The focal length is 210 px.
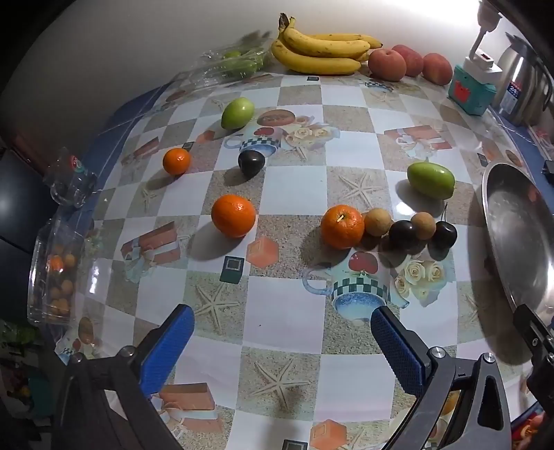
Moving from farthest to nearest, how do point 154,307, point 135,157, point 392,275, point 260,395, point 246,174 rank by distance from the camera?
point 135,157 → point 246,174 → point 154,307 → point 392,275 → point 260,395

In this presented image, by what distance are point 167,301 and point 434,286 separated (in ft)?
0.860

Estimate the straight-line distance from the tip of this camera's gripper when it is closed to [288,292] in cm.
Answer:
4.8

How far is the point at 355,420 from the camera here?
12.7 centimetres

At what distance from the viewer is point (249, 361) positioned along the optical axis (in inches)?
6.34

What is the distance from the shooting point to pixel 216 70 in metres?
0.313

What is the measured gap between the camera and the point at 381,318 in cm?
9.2

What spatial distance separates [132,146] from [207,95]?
17.7 centimetres

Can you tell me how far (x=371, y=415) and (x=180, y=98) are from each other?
1.908ft

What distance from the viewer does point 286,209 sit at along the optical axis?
0.679 ft

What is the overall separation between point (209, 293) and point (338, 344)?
0.124 metres

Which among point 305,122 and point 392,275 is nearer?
point 392,275

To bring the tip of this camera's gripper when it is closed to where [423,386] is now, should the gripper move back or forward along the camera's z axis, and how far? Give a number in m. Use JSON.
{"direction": "back", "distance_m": 0.082}

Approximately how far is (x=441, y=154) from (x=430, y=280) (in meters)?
0.173

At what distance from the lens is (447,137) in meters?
0.210

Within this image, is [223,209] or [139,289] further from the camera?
[139,289]

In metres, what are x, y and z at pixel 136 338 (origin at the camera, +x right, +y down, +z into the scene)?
(-0.162, 0.107, 0.182)

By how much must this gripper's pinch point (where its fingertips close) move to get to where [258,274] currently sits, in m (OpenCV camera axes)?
(-0.019, -0.008, 0.057)

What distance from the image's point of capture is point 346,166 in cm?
21.5

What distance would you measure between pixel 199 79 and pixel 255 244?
416 mm

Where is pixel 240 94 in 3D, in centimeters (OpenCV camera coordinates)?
(-7.0, -26.0, 29.9)

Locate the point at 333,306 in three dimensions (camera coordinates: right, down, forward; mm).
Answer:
(44, 52, 168)

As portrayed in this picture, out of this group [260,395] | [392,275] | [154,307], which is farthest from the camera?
[154,307]

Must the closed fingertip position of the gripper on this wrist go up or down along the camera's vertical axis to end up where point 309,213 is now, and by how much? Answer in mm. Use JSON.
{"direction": "up", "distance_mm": 64}

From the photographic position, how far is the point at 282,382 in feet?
0.495

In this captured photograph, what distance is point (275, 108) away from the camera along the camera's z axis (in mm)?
269
